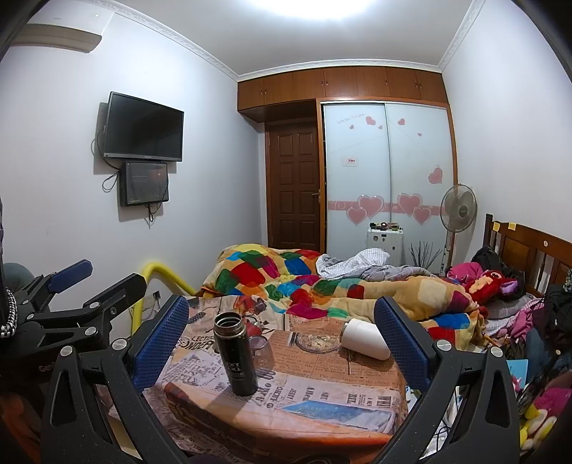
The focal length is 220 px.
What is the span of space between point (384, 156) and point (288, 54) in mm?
1539

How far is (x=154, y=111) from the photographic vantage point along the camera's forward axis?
3.979 feet

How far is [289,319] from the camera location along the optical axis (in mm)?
811

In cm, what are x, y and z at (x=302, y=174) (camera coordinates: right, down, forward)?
(32.8, -85.7, 297.4)

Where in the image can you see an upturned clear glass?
(261, 351)

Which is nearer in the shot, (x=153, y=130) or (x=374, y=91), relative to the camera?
(x=153, y=130)

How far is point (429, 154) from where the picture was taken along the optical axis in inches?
71.99

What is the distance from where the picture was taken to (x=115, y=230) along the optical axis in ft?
3.678

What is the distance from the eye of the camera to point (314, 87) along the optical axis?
207.6cm

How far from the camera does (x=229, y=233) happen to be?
249.0 cm

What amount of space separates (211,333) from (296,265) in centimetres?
75.2

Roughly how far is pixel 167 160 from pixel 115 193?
1.602 feet

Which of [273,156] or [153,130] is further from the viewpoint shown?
[273,156]

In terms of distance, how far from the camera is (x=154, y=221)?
144.7cm

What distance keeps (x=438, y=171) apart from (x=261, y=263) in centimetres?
207.3

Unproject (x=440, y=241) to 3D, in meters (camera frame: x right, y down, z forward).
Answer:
(1.742, 0.062, 1.931)

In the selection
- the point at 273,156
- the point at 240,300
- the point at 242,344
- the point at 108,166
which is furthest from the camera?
the point at 273,156

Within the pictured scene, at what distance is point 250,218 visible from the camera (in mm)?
2989
